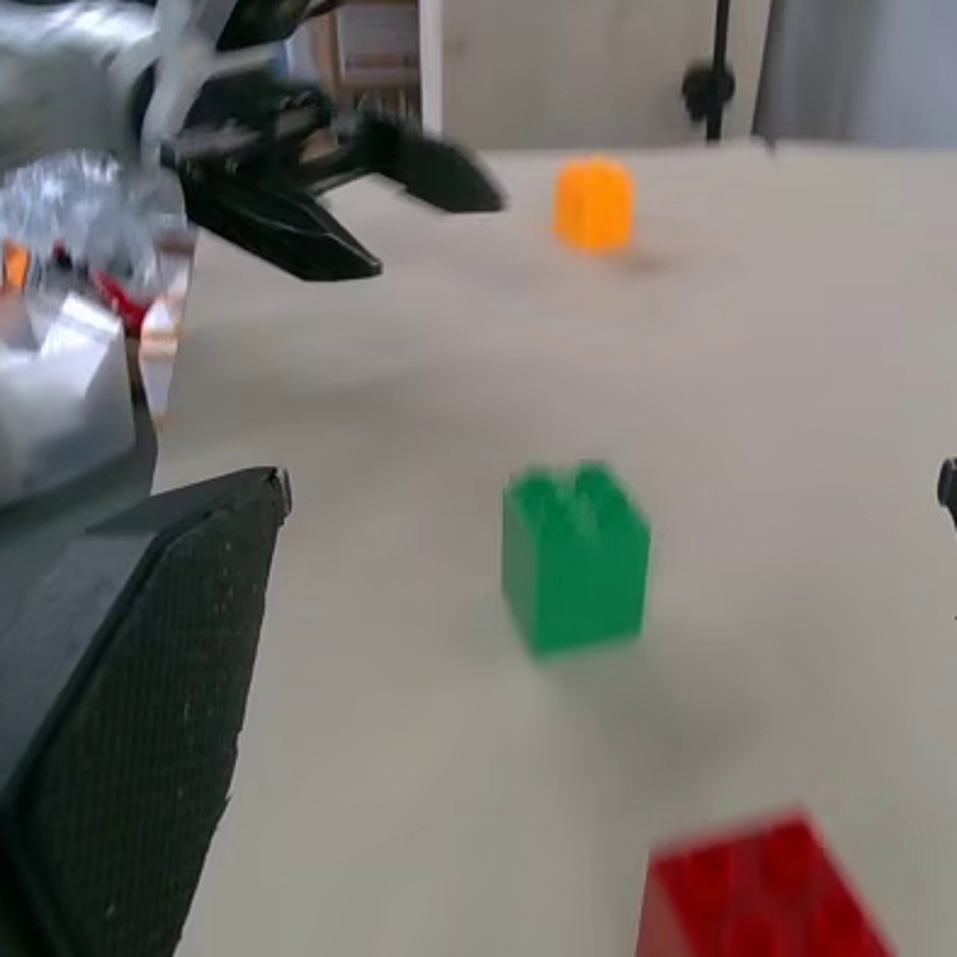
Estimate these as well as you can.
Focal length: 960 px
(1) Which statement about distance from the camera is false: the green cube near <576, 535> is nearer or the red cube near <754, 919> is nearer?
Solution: The green cube is nearer.
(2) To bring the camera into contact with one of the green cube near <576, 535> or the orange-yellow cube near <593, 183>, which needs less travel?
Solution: The green cube.
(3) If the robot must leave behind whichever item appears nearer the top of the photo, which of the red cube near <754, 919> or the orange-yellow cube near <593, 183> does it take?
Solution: The red cube.
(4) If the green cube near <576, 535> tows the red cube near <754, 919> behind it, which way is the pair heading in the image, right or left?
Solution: Left.
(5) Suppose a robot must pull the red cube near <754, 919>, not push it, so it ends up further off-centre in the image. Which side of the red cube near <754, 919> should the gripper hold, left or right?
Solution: Right.
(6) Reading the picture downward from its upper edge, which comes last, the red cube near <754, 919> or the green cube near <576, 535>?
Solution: The red cube.
